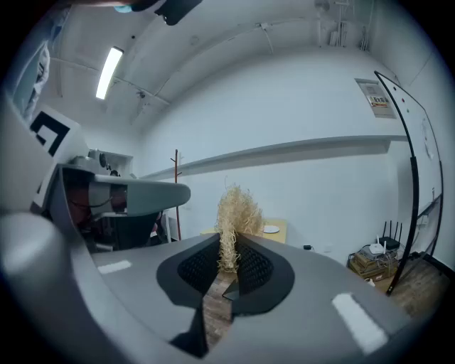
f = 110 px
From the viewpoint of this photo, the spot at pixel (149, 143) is 91.7 in away.
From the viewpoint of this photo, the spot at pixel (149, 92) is 60.2 in away.
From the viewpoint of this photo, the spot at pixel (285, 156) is 39.9 in away.
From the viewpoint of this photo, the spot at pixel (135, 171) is 103.5 in away.
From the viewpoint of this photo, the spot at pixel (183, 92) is 69.8 in away.
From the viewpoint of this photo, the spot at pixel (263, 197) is 43.6 in away.
